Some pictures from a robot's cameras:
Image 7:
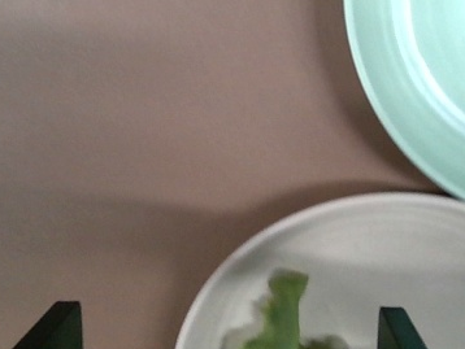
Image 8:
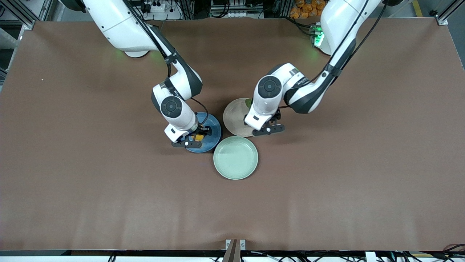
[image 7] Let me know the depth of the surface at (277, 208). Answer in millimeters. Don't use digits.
two hundred thirty-six millimetres
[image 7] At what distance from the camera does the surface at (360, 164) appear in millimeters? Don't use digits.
two hundred twenty-six millimetres
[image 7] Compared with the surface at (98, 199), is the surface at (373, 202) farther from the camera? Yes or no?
no
